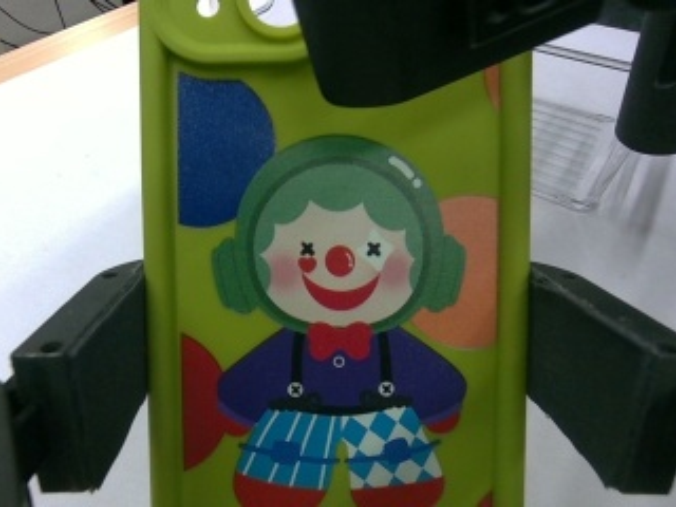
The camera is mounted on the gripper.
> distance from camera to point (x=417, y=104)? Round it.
8 centimetres.
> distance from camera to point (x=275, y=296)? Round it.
8 centimetres.
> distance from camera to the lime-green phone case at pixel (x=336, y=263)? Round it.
8 centimetres.
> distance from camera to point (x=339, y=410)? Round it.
8 centimetres.
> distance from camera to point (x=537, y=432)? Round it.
17 centimetres.
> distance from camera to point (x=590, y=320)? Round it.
7 centimetres.
